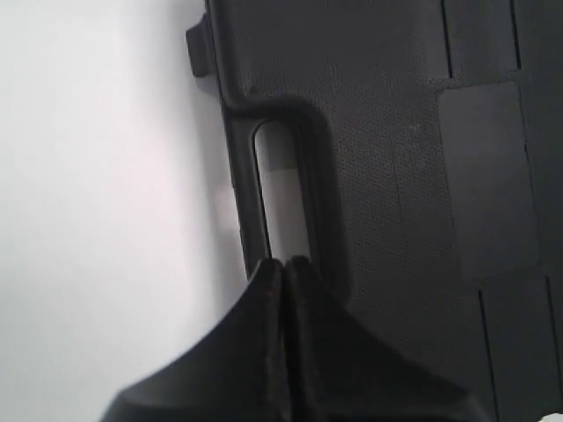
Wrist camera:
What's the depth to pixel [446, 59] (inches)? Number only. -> 8.7
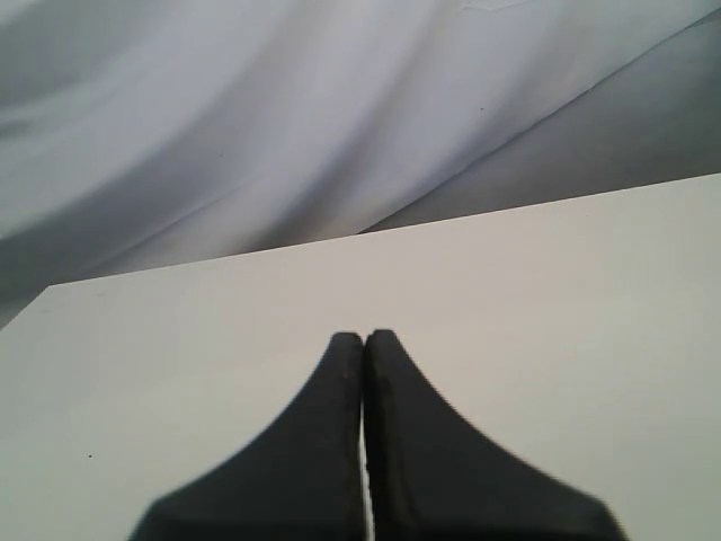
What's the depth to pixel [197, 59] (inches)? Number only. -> 34.6
